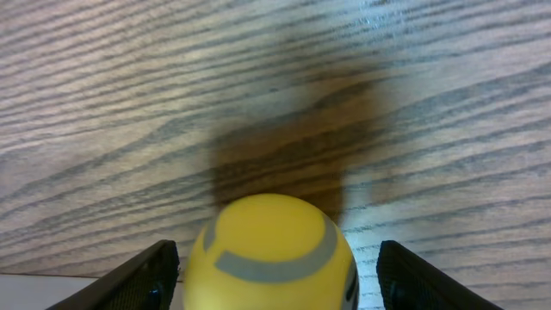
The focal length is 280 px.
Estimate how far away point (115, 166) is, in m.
0.134
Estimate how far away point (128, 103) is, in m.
0.123
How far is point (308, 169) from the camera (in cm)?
11.5
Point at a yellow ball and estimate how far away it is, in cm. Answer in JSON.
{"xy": [270, 262], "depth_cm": 7.6}
